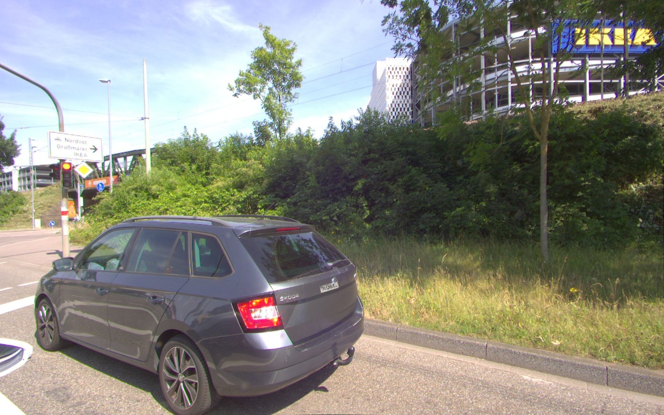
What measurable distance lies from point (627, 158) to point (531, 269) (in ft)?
24.9

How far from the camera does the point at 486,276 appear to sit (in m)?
6.70

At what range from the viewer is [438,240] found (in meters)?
9.88

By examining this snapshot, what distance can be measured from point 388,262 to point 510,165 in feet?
24.0

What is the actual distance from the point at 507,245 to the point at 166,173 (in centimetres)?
1622

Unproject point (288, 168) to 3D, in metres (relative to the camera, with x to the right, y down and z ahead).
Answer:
(-1.69, -1.69, 13.14)

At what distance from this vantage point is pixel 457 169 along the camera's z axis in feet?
43.1

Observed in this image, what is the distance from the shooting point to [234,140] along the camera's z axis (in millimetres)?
22121

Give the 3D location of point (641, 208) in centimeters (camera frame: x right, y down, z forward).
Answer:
(913, -16, 1002)

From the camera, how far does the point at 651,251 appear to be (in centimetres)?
788

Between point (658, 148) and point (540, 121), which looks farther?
point (658, 148)

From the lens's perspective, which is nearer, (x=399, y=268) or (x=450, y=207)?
(x=399, y=268)

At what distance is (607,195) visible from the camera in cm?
959

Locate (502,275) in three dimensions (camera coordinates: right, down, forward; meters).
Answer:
(3.24, 1.13, 6.48)

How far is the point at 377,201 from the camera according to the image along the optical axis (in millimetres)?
11095

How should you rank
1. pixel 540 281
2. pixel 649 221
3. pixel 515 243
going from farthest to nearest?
pixel 649 221, pixel 515 243, pixel 540 281

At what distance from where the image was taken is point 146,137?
19.8 metres

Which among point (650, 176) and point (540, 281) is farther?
point (650, 176)

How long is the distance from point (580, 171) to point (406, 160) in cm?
538

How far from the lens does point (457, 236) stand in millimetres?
9835

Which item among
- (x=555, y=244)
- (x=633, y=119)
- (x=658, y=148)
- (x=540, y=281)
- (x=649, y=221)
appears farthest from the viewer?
(x=633, y=119)

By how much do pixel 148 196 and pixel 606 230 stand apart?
18563 millimetres

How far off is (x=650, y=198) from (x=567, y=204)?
9.17 ft
